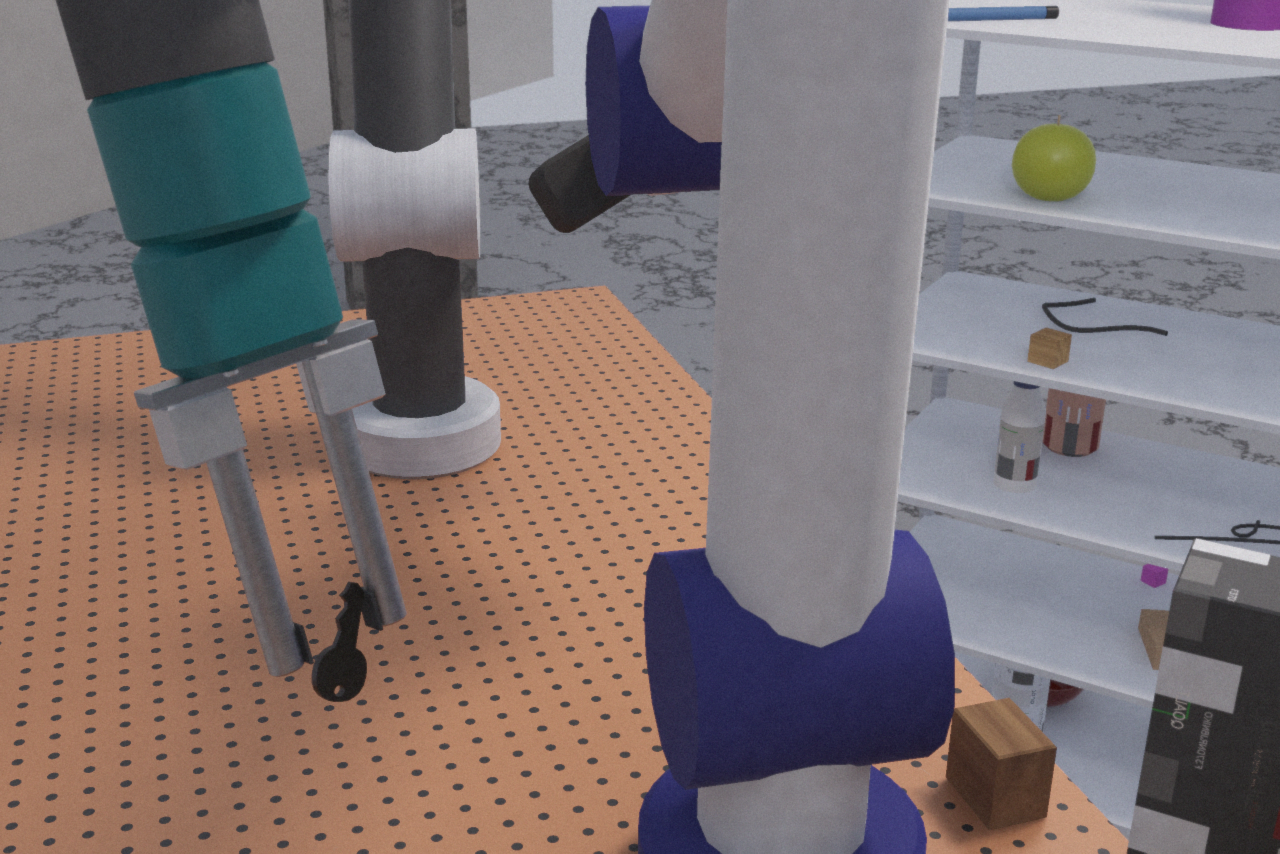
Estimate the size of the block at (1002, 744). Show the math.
True size ≈ 5.7 cm
Edges: (993, 828), (1008, 698)
Apparent size = sqrt((1008 - 993)^2 + (828 - 698)^2) = 131 px
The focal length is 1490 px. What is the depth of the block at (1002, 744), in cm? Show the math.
Depth = focal length * true size / apparent size = 1490 * 5.7 / 131 = 64.8 cm
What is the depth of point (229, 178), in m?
0.466
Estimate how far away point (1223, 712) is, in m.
0.459
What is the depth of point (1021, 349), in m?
1.634
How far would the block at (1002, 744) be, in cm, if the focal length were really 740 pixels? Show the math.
Depth = focal length * true size / apparent size = 740 * 5.7 / 131 = 32.2 cm
